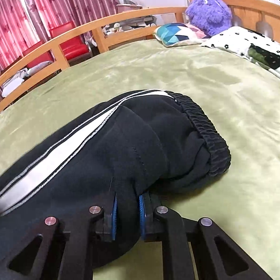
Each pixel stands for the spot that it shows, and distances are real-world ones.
Pixel [107, 29] and pixel [47, 95] sit about 131.4 cm from each other.
Between pixel [131, 53] and pixel [107, 29], the greater distance from the camera belongs to pixel [107, 29].
Of pixel [75, 75] and pixel [211, 106], the one with the larger depth is pixel [75, 75].
Comparing how far pixel [32, 113] and pixel [47, 95] are from the camera, the nearer is pixel [32, 113].
Along the camera's viewing axis, pixel [221, 236] is 5.2 cm out.
Between pixel [221, 236] and pixel [75, 75], the distance is 77.4 cm.
